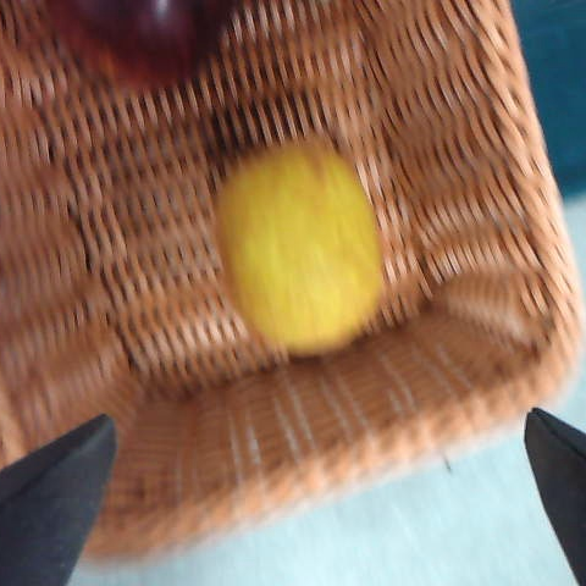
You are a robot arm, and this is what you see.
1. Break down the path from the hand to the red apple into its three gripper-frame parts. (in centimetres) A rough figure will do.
6 centimetres to the left, 8 centimetres up, 8 centimetres forward
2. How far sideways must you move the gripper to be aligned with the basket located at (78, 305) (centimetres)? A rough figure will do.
9 centimetres to the left
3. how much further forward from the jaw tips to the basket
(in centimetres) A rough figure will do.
around 9 centimetres
